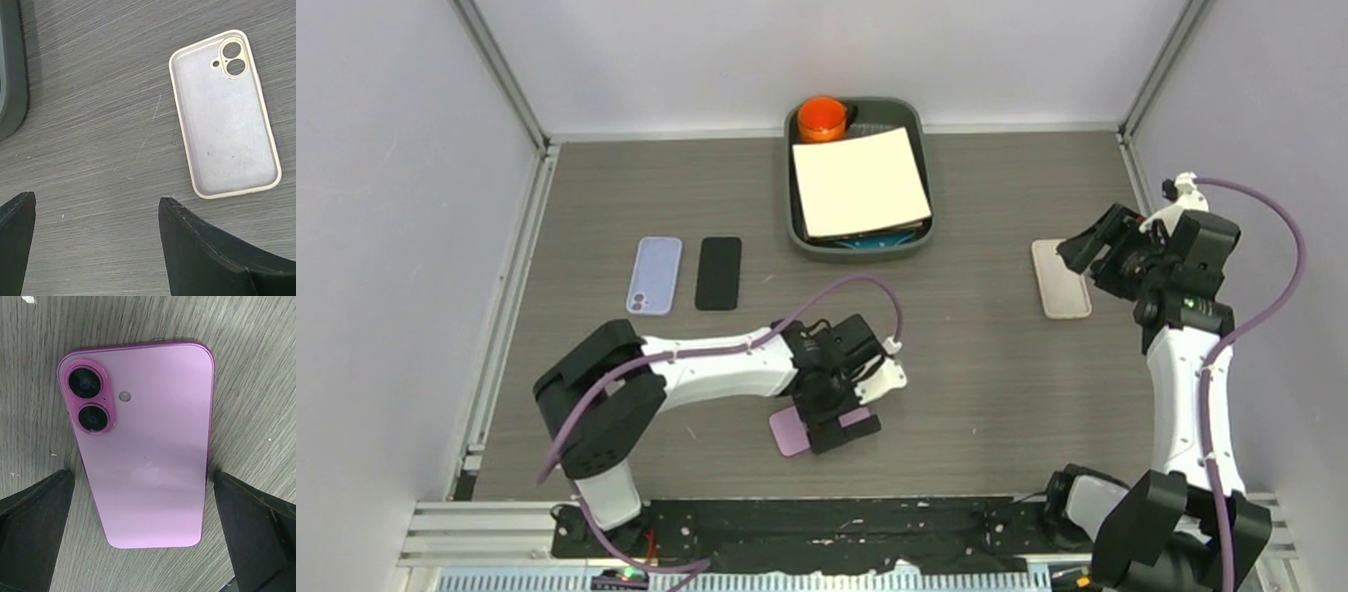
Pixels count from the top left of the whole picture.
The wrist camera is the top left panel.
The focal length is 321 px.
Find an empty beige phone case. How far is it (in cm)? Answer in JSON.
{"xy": [224, 116], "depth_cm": 30.0}
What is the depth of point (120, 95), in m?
0.357
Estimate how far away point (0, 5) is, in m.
0.378
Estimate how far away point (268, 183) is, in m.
0.278
